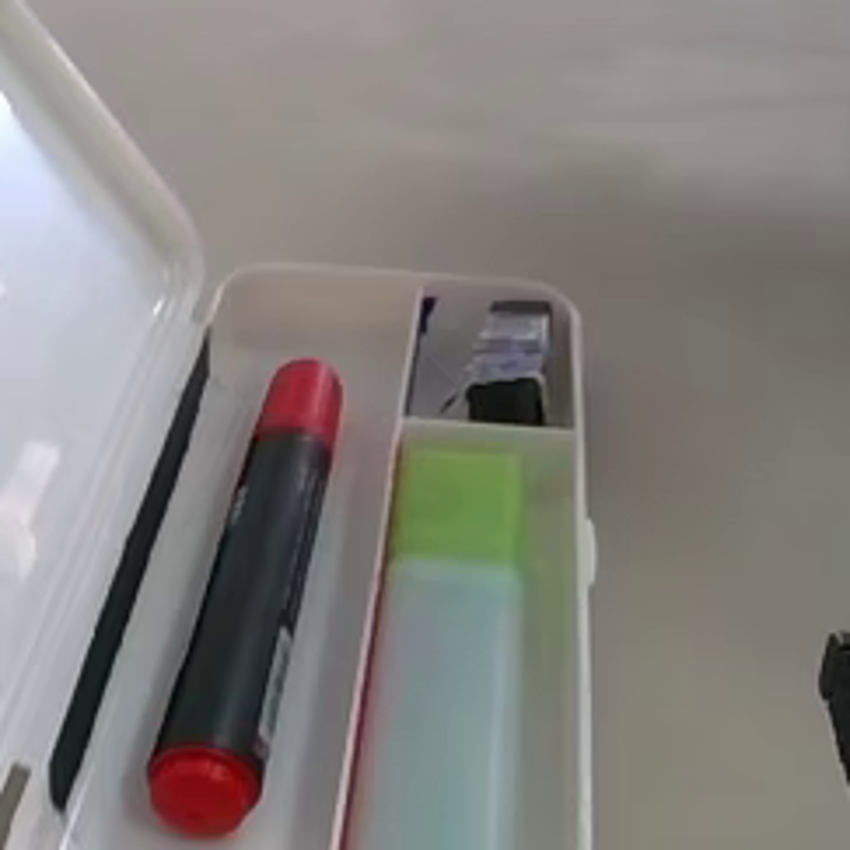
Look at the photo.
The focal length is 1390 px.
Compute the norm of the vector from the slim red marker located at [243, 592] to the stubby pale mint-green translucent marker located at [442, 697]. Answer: 4.0 cm
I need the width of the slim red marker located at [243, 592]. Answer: 1.7 cm
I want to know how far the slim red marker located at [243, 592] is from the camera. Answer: 24.6 cm
